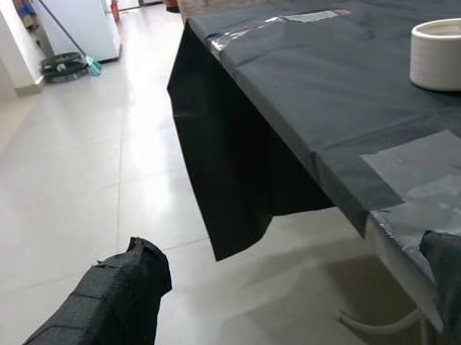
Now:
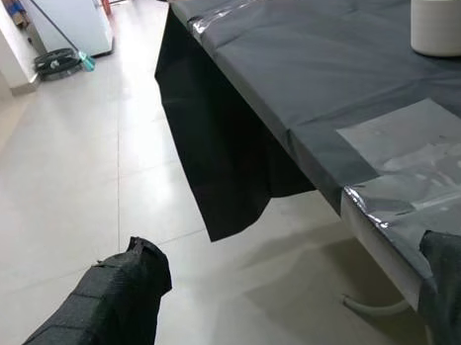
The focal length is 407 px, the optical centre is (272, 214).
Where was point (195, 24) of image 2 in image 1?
[213, 41]
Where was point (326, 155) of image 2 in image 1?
[352, 180]
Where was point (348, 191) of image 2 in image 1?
[374, 215]
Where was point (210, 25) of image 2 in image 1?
[229, 43]
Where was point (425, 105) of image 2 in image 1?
[445, 136]
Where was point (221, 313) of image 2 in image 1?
[217, 324]
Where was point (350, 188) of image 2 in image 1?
[376, 212]
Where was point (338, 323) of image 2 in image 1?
[335, 339]
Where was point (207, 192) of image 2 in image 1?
[211, 203]
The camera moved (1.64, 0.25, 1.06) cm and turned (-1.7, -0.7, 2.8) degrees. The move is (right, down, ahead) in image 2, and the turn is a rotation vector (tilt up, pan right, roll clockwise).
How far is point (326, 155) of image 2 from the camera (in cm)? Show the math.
Same point in image 1: (352, 180)
Lens distortion: small
Corrected for the turn = (352, 180) rotated by (1.7, 0.7, -2.8) degrees = (355, 164)
Disparity in x = 355 − 326 = 29 px
Pixels from centre = 355 − 272 = 83 px
Depth = (focal length × move right − pixels from centre × move ahead) ÷ disparity = (407 × 1.64 − 83 × 1.06) ÷ 29 = (667.48 − 87.98) ÷ 29 = 579.5 ÷ 29 = 20.0 cm
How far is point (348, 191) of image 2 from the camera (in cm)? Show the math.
Same point in image 1: (374, 215)
Lens distortion: small
Corrected for the turn = (374, 215) rotated by (1.7, 0.7, -2.8) degrees = (379, 198)
Disparity in x = 379 − 348 = 31 px
Pixels from centre = 379 − 272 = 107 px
Depth = (focal length × move right − pixels from centre × move ahead) ÷ disparity = (407 × 1.64 − 107 × 1.06) ÷ 31 = (667.48 − 113.42) ÷ 31 = 554.06 ÷ 31 = 17.9 cm
